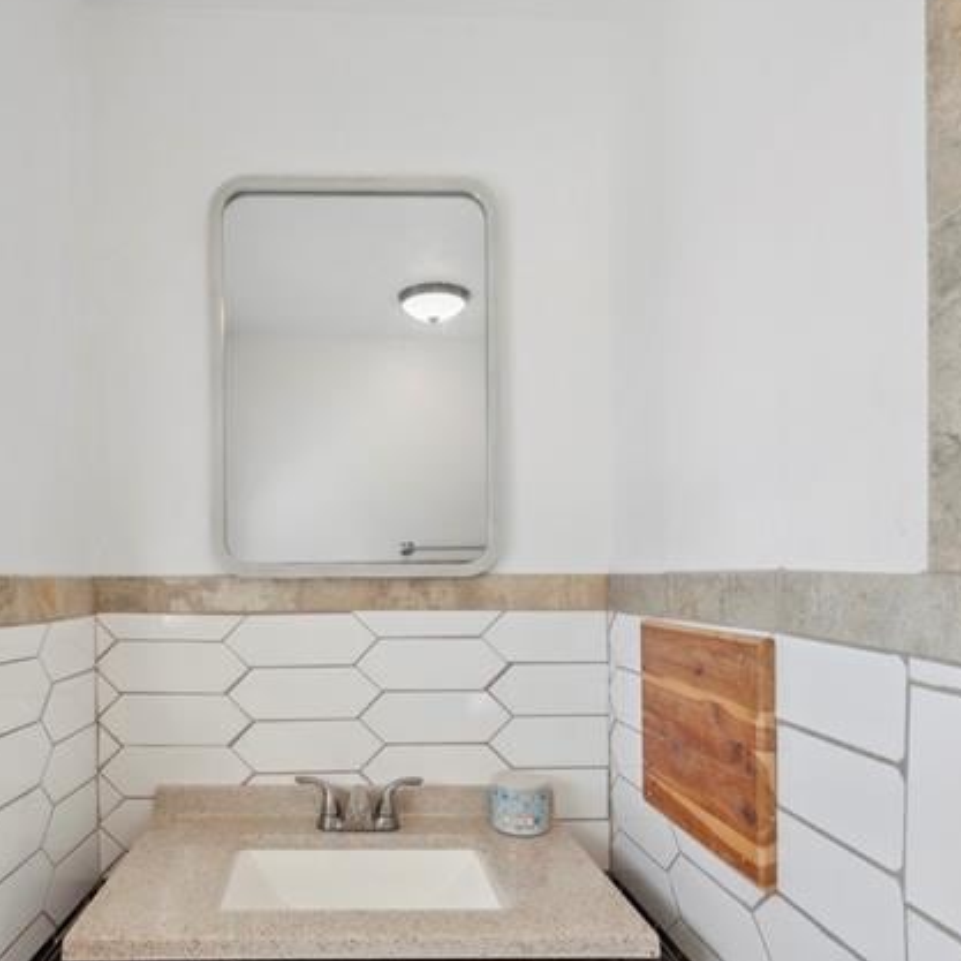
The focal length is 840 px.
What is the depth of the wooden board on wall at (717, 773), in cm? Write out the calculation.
Endpoints: (758, 636), (762, 891)
True size: about 35.5 cm
Size in the image = sqrt((762 - 758)^2 + (891 - 636)^2) = 255 px
Distance = focal length * true size / size in the image = 840 * 35.5 / 255 = 116.9 cm
